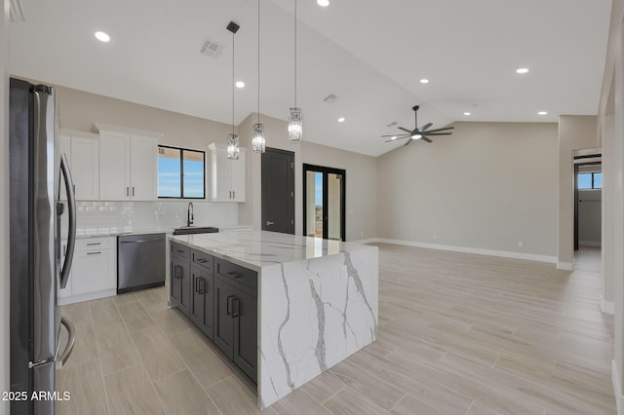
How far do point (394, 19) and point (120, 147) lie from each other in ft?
13.7

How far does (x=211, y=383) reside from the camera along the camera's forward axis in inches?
80.7

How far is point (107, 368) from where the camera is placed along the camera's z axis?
87.7 inches

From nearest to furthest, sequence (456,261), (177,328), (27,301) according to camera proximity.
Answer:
1. (27,301)
2. (177,328)
3. (456,261)

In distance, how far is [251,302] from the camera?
6.23 feet

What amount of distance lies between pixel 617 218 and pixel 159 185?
563 cm

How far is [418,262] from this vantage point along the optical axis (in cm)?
627

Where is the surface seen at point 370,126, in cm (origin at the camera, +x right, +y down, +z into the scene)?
(148, -207, 712)

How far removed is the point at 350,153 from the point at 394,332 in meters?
6.53

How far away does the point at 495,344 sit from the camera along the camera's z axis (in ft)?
8.59

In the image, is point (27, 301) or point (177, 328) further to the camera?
point (177, 328)

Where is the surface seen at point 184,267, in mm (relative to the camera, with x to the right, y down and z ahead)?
(-1384, 652, 3039)

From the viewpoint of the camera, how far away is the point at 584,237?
9.40 meters

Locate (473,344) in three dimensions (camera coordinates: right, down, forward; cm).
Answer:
(151, 128, 262)

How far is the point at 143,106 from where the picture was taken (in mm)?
4676

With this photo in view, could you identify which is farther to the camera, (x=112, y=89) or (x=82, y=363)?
(x=112, y=89)

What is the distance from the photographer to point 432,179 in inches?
326

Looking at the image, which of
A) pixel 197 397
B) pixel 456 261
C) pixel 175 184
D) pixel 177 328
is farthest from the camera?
pixel 456 261

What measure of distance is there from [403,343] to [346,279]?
3.00 ft

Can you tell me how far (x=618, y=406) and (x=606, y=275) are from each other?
2598 millimetres

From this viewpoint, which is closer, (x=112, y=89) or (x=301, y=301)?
(x=301, y=301)

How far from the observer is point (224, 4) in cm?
311

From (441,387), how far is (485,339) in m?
1.04
